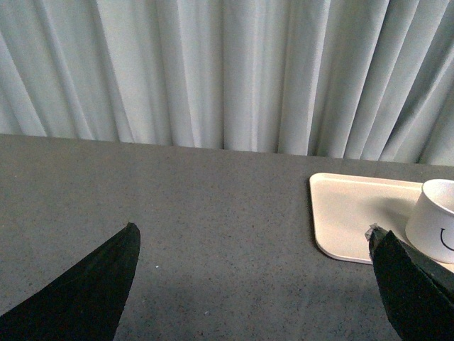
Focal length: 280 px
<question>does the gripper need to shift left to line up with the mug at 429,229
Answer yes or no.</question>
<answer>no</answer>
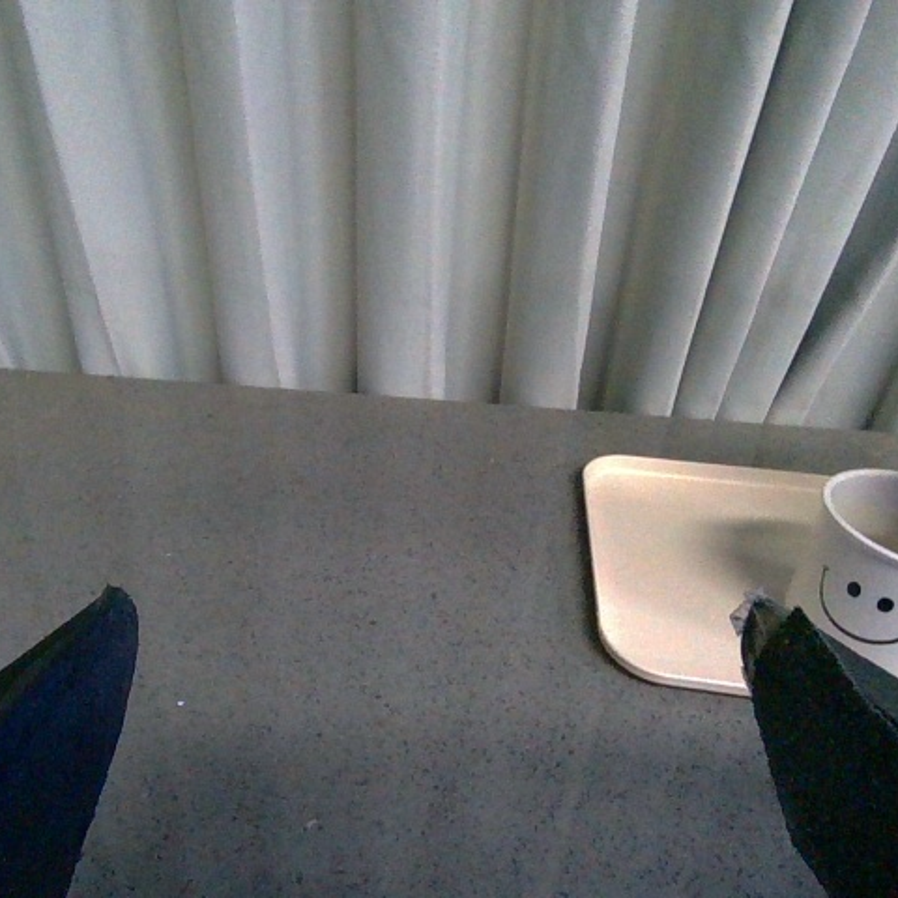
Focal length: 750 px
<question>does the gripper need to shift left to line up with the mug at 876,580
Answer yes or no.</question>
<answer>no</answer>
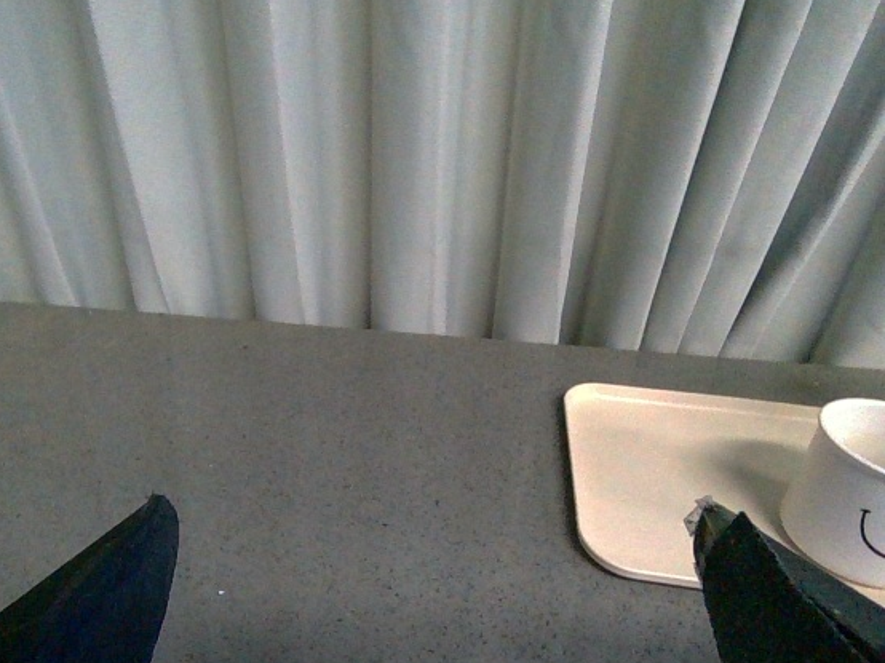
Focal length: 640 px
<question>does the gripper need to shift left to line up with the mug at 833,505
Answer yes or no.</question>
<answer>no</answer>
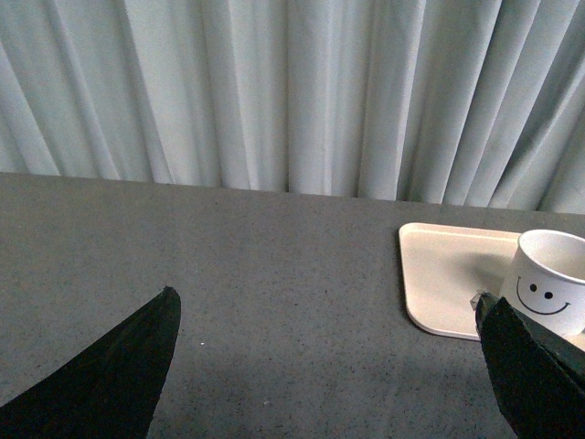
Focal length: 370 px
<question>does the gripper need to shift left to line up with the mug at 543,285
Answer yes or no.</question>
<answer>no</answer>
